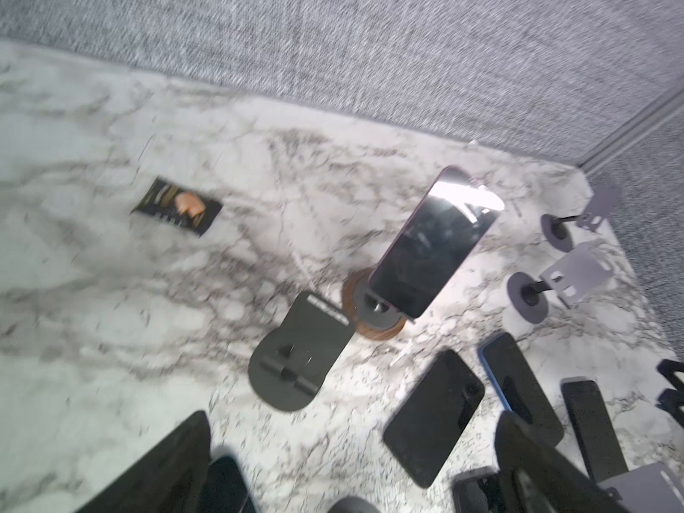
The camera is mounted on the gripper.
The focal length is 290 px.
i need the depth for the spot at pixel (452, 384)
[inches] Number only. 14.1
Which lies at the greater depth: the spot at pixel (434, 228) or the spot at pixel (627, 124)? spot at pixel (627, 124)
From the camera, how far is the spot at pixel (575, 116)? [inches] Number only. 24.7
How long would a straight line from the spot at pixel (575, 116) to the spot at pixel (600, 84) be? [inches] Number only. 2.6
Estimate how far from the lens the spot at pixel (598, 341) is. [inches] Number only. 19.0
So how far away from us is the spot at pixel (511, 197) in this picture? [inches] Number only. 22.3
